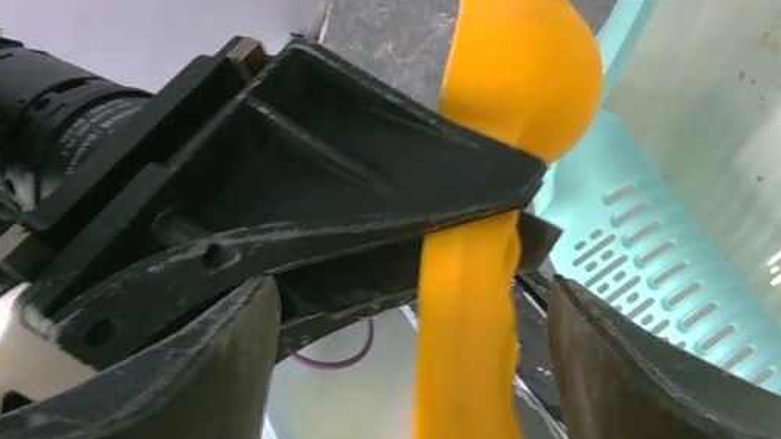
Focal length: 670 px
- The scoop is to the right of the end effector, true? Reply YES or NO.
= YES
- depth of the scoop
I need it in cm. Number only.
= 17.4
